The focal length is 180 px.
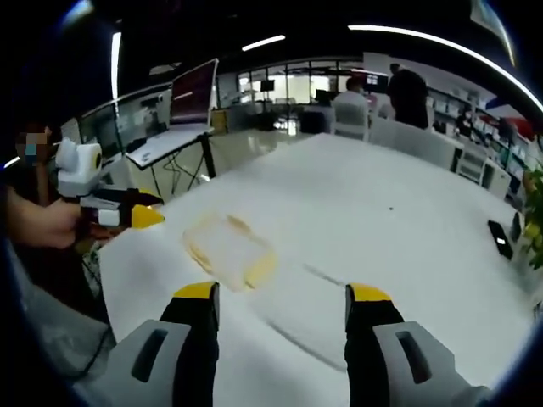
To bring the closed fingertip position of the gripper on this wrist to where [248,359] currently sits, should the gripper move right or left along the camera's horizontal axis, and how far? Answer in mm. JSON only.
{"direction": "left", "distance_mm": 48}

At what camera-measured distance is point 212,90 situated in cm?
44.4

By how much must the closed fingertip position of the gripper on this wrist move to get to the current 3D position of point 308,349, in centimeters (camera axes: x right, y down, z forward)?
(2.4, 11.8, 3.5)

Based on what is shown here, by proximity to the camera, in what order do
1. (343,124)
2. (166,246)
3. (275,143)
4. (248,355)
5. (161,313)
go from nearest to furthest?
(248,355) → (161,313) → (166,246) → (343,124) → (275,143)

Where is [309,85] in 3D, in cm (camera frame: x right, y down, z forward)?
(89.5, -352.9, 436.0)

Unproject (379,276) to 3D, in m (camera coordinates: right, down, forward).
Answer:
(0.161, 0.113, 0.238)

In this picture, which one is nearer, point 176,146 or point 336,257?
point 336,257

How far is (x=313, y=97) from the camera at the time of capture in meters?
4.44

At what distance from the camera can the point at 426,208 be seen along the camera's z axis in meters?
0.37

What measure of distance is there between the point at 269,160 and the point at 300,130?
415.9 cm

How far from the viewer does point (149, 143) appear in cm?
53.1

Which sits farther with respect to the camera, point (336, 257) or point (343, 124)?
point (343, 124)

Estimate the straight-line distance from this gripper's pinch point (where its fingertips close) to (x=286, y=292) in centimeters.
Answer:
12.7

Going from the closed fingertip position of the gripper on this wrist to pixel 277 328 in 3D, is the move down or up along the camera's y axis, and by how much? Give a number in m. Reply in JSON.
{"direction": "down", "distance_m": 0.101}

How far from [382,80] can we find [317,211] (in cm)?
320.8

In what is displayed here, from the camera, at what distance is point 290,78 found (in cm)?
441.5

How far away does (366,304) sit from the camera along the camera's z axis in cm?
7.9

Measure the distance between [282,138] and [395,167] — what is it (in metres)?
3.62

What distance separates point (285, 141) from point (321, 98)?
2011 mm

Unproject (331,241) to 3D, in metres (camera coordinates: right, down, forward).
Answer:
(0.095, 0.064, 0.311)

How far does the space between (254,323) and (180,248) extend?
20.7 cm

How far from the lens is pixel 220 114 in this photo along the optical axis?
4.22m

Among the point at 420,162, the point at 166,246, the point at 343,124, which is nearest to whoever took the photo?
the point at 166,246

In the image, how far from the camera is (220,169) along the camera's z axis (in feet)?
8.57

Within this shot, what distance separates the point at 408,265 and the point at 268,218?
29.2 cm

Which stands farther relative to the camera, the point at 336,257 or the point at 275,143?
the point at 275,143

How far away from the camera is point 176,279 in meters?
0.25
